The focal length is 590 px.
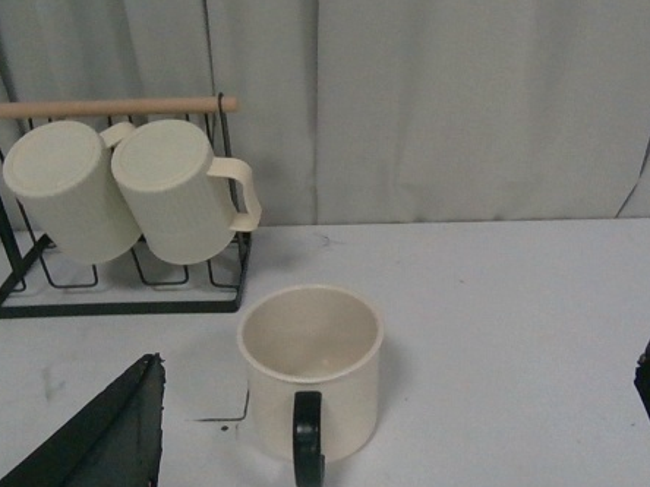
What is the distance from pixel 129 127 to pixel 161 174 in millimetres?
64

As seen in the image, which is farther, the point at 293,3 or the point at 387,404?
the point at 293,3

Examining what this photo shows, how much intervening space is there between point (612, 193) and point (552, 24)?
0.211 metres

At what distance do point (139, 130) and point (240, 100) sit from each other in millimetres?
128

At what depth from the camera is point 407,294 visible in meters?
0.540

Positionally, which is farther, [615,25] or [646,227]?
[646,227]

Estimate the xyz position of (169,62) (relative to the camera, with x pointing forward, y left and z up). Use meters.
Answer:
(0.517, 0.139, 0.163)

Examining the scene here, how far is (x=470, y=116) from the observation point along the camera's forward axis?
55.7 centimetres

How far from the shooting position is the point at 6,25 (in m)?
0.512

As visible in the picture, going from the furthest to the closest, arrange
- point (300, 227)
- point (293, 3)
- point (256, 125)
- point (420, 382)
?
point (300, 227) → point (256, 125) → point (293, 3) → point (420, 382)

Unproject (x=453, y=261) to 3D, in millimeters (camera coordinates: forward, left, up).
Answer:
(585, -129, -17)

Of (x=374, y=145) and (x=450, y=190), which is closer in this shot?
(x=374, y=145)

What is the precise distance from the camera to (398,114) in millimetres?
555

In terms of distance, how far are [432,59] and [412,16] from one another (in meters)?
0.044

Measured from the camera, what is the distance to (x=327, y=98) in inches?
21.39

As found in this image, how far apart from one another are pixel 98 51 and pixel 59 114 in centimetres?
7.8

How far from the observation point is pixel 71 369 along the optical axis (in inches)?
18.49

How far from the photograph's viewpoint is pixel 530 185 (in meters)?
0.611

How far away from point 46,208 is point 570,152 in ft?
1.588

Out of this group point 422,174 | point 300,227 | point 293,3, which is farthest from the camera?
point 300,227

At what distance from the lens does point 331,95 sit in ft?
1.775

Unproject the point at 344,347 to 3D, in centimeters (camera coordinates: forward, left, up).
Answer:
(42.9, -1.5, -7.6)

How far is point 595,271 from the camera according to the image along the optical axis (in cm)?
56.5
